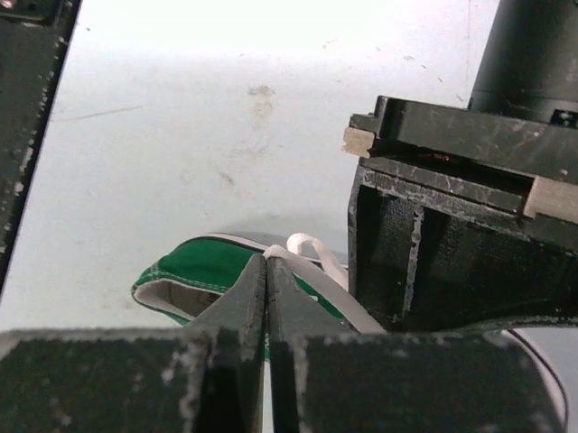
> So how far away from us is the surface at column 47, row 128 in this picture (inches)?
I'd estimate 12in.
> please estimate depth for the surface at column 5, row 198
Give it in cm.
It's about 29cm away.
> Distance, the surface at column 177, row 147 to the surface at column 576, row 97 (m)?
Somewhere around 0.25m.
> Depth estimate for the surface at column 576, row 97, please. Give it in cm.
I'd say 8cm.
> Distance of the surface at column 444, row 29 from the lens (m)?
Around 0.29m.
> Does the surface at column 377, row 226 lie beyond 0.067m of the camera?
Yes.
